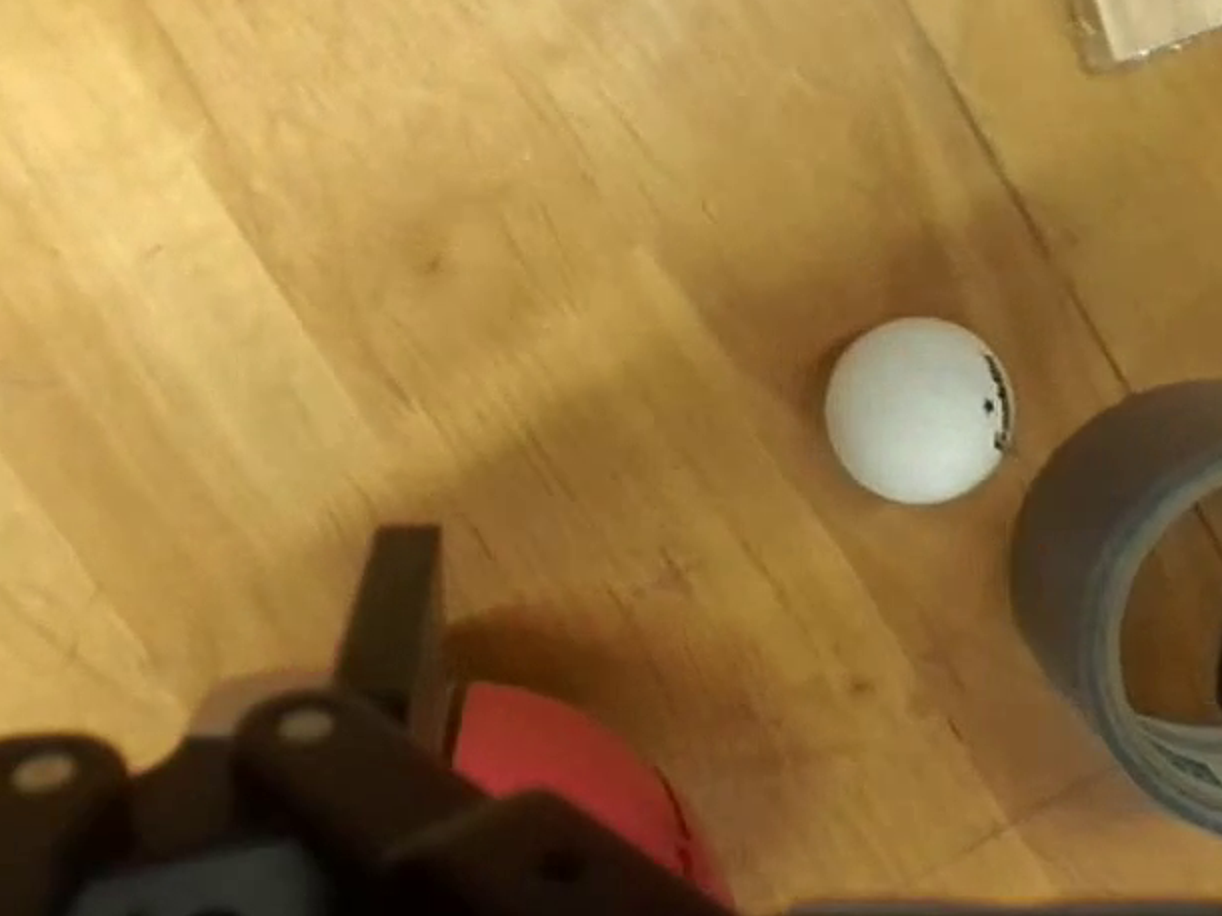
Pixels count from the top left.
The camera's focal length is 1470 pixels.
Operator: Not the length, the width: how wide is the white ball?
A: 0.169 m
B: 0.065 m
C: 0.040 m
D: 0.105 m
Robot: C
Operator: What's the depth to the tape roll?
A: 0.310 m
B: 0.213 m
Robot: A
Operator: Let me know the depth of the white ball.
A: 0.306 m
B: 0.177 m
Robot: A
